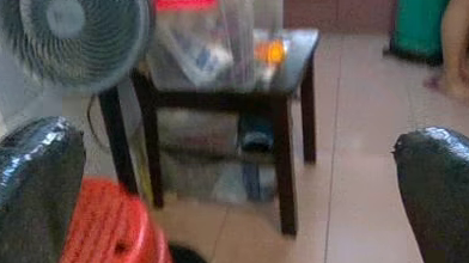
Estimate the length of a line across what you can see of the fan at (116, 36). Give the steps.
Real size ≈ 19.1 cm
Opposite edges: (61, 85), (152, 6)
Size in pixels = √((152 − 61)² + (85 − 6)²) = 121 px
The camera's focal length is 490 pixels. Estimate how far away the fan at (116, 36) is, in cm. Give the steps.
Depth = focal length × real size / size in pixels = 490 × 19.1 / 121 = 77.3 cm
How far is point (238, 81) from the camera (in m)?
1.04
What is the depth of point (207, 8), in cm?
96.9
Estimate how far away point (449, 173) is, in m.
0.08
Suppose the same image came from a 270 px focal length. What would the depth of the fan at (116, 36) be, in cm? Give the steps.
Depth = focal length × real size / size in pixels = 270 × 19.1 / 121 = 42.6 cm
